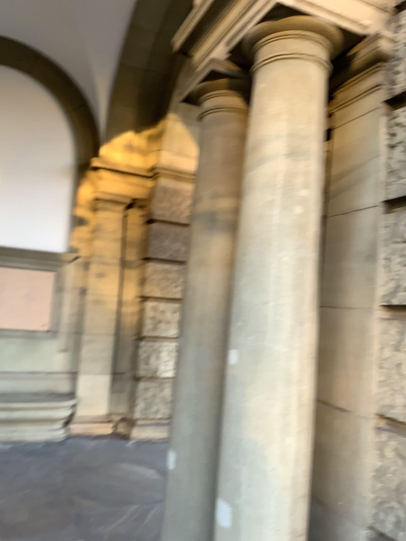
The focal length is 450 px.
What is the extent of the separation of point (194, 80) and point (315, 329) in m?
1.79

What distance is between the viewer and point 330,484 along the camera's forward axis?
2.32 m

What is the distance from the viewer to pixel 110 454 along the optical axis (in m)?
4.94

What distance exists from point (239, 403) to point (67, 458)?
3437mm

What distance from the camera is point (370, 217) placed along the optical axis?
2.26 metres

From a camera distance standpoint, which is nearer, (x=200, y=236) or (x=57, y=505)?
(x=200, y=236)

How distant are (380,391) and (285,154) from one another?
1175 millimetres

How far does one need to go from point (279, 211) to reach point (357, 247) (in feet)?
1.85

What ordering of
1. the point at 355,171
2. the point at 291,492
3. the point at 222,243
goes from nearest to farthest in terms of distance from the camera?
the point at 291,492, the point at 355,171, the point at 222,243

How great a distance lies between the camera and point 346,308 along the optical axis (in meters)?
2.35

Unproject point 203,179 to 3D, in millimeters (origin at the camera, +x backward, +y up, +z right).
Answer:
(-2760, 516, 5)

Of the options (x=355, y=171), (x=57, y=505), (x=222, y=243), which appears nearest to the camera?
(x=355, y=171)

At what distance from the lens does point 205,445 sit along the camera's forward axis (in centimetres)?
253

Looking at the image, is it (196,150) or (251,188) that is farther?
(196,150)

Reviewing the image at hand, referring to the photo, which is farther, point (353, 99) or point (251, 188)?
point (353, 99)

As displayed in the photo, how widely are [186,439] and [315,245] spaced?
4.34 ft

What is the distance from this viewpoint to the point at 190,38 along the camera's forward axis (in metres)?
3.05

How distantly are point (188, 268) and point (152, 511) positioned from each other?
2.19m

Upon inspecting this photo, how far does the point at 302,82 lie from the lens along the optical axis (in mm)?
2094

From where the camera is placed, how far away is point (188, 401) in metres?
2.57

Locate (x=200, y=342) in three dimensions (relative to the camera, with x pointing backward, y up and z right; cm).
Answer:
(-261, -45, -1)

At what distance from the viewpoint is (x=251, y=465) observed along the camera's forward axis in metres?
1.94

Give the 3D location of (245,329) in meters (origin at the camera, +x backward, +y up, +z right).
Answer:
(-2.07, -0.30, 0.20)
